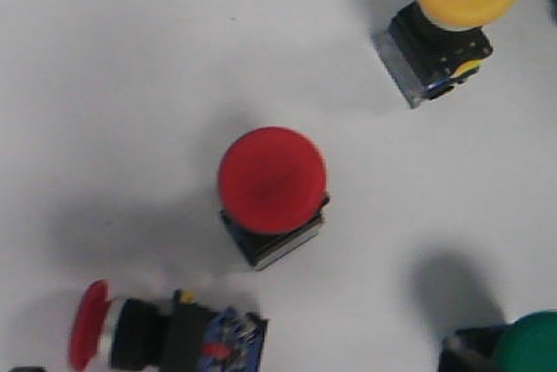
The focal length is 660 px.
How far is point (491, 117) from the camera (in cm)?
30.8
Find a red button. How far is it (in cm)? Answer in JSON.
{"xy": [273, 168], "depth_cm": 23.4}
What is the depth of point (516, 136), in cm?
30.5
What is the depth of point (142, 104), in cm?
32.1
